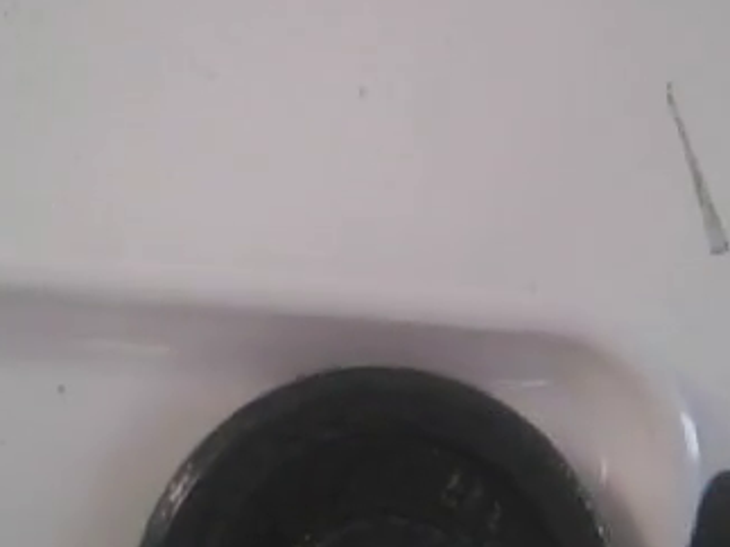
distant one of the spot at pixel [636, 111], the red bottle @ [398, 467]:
Not in the image.
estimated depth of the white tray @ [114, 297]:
22 cm.
